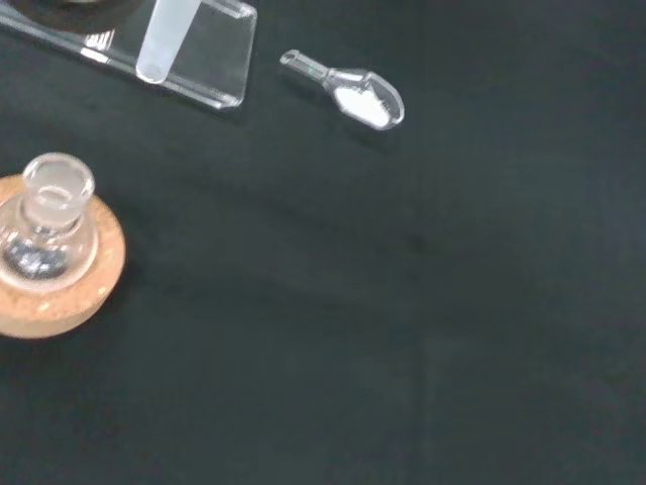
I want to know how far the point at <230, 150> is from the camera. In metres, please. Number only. 0.418
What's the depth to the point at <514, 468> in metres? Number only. 0.428
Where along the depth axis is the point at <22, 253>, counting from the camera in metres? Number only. 0.285
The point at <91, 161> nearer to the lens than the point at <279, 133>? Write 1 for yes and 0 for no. 1
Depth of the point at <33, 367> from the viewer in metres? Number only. 0.305
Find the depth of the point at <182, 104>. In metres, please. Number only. 0.414
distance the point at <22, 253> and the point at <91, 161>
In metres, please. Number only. 0.095
